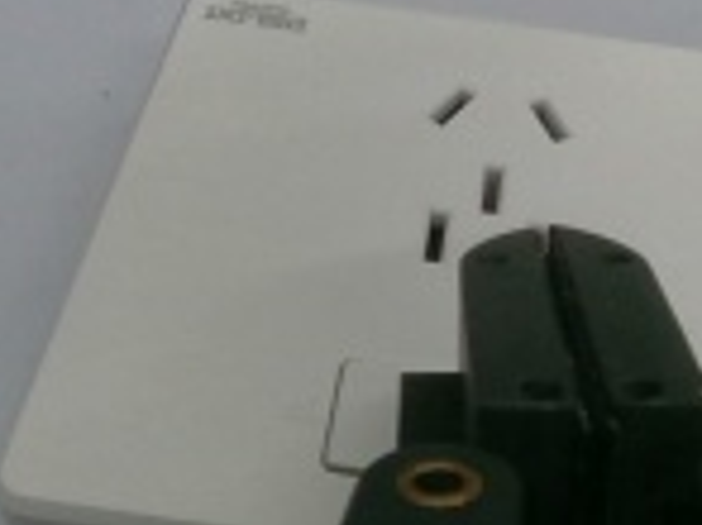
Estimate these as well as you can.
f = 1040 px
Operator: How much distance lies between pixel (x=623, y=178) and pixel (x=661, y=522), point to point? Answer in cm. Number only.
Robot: 6.9
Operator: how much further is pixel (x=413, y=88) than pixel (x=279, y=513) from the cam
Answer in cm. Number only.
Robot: 3.8
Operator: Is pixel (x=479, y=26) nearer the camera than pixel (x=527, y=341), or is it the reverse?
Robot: pixel (x=527, y=341)
